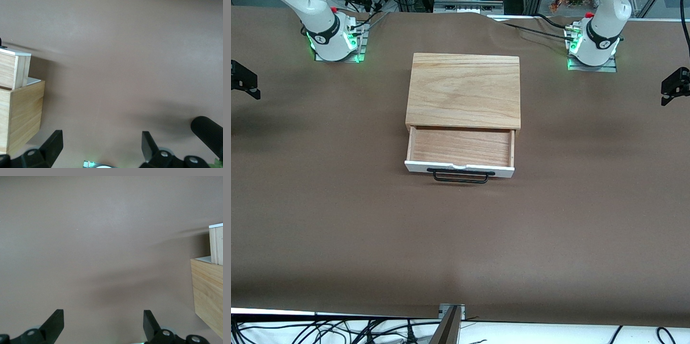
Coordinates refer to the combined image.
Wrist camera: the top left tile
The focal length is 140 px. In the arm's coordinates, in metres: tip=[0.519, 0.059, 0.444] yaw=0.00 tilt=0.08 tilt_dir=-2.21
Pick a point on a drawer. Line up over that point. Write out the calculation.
Drawer: pixel (14, 68)
Spot straight below the gripper: (113, 80)
Offset right in the picture ≈ -0.311 m
Offset up in the picture ≈ 0.066 m
Picture right, in the arm's axes = (cos(yaw), sin(yaw)) = (cos(0.00), sin(0.00)) = (1.000, 0.000)
Picture up, in the arm's axes = (-sin(yaw), cos(yaw)) = (0.000, 1.000)
Move = offset right · picture right + offset up · picture up = -0.311 · (1.000, 0.000) + 0.066 · (0.000, 1.000) = (-0.311, 0.066) m
Goal = tip + move = (0.519, 0.059) + (-0.311, 0.066) = (0.208, 0.125) m
Length of the move = √((-0.311)² + 0.066²) = 0.318 m
Already lined up (within 0.02 m)? 0.318 ≥ 0.02, so no
